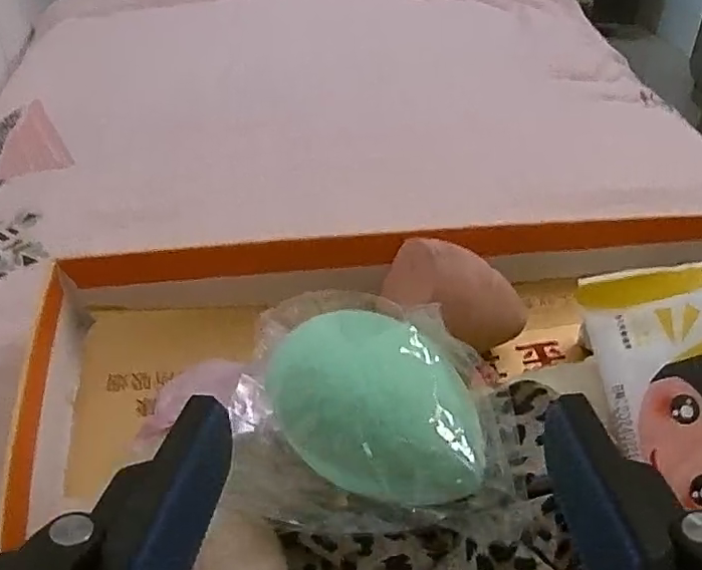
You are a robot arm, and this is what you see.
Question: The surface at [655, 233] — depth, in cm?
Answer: roughly 25.4 cm

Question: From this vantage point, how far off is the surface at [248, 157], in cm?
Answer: roughly 32.7 cm

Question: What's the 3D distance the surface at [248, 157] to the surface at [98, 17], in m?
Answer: roughly 0.291 m

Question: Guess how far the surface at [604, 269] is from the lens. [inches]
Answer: roughly 10.2 in

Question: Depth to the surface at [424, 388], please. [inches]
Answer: roughly 5.3 in

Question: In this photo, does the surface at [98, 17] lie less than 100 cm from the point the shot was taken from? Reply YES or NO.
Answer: YES

